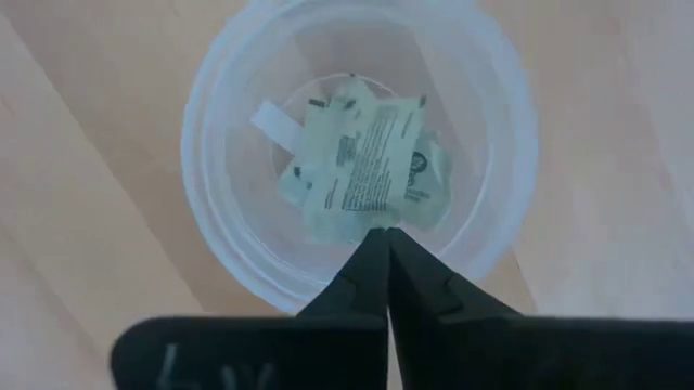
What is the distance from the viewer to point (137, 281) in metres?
0.15

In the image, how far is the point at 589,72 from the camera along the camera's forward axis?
168 mm

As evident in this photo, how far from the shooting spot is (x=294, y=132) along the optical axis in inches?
5.87

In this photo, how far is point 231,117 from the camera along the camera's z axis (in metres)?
0.15

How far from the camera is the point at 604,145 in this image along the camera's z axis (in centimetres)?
17.4

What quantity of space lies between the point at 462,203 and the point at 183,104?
0.13 meters

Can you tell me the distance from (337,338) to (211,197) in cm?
12.8

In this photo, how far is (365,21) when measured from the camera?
0.489 feet

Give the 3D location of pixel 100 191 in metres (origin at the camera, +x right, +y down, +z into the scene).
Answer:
(-0.100, -0.001, 0.143)

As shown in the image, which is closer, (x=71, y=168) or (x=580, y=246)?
(x=71, y=168)

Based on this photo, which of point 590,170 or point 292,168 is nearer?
point 292,168

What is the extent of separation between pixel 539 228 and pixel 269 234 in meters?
0.13

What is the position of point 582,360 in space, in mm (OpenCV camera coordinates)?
(24, 16, 35)

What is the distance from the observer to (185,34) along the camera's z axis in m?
0.14

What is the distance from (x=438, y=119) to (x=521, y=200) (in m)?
0.06

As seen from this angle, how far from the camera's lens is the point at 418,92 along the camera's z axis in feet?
0.51
